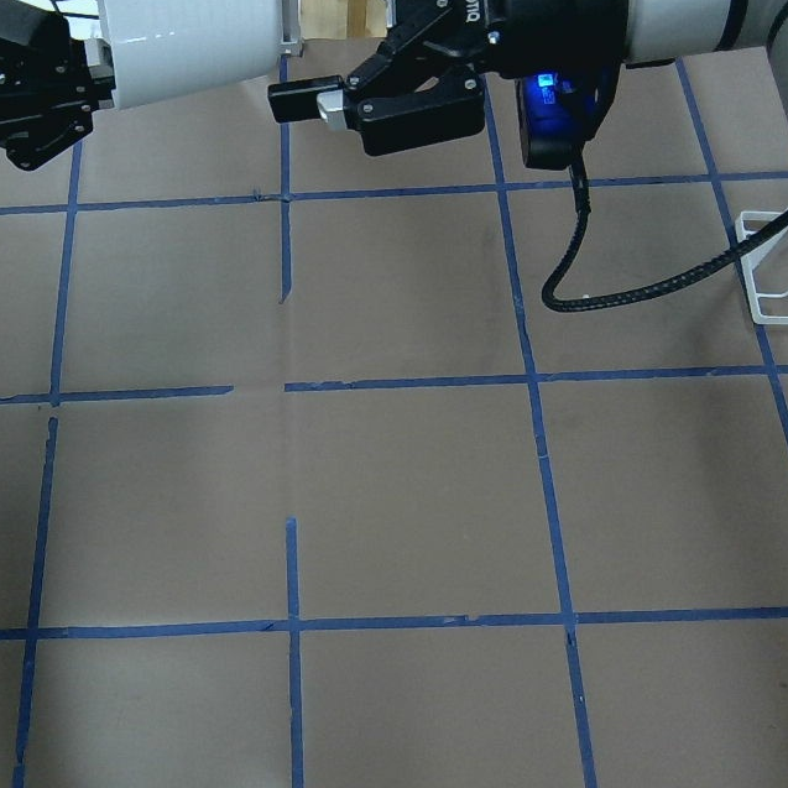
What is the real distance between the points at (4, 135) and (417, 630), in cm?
54.2
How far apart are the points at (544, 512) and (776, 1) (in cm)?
52.4
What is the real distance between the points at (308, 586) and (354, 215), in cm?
41.7
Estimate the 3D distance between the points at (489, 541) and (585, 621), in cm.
10.8
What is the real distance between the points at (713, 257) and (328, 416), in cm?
44.4
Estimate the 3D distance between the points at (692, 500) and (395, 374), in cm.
30.3
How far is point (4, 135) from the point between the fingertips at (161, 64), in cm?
9.3
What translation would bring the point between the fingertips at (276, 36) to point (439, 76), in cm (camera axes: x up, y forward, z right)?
-3.9, -4.8, 7.7
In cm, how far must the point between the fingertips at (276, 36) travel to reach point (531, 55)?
13.2
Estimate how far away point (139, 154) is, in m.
1.02
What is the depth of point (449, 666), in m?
0.77
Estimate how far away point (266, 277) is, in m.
0.94
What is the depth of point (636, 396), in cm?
86.2
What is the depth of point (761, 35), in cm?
39.5
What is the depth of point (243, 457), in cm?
85.7
